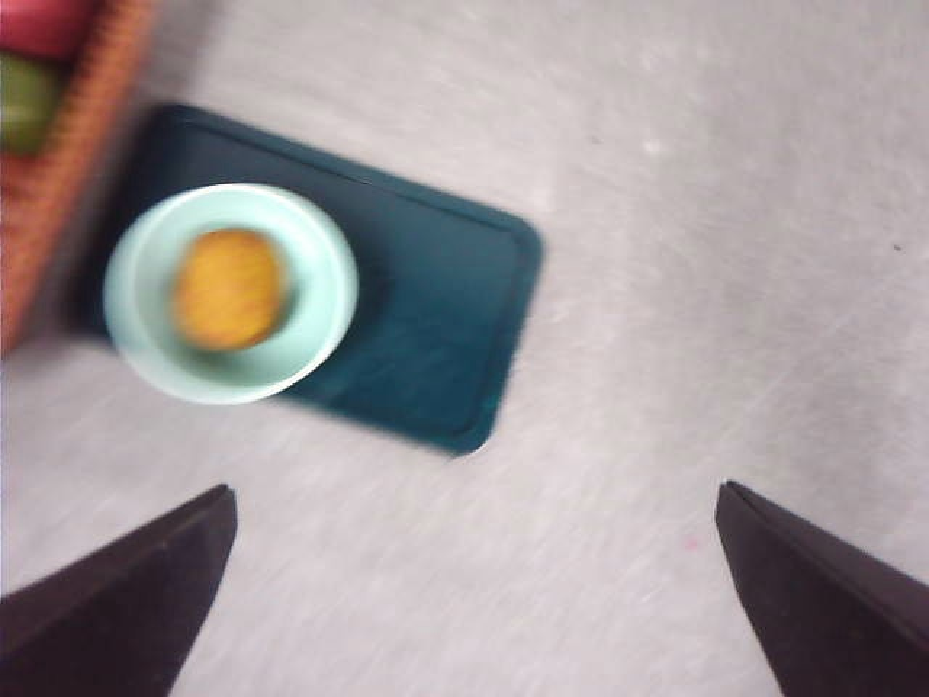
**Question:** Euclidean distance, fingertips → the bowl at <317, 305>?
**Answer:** 11.0 in

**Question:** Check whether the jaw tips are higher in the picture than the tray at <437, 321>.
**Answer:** no

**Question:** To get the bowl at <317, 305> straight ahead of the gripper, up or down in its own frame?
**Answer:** down

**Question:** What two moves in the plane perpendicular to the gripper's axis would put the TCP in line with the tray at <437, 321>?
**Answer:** left 1.0 in, then down 2.5 in

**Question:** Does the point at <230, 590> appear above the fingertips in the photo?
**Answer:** no

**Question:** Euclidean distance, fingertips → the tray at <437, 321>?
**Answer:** 11.7 in

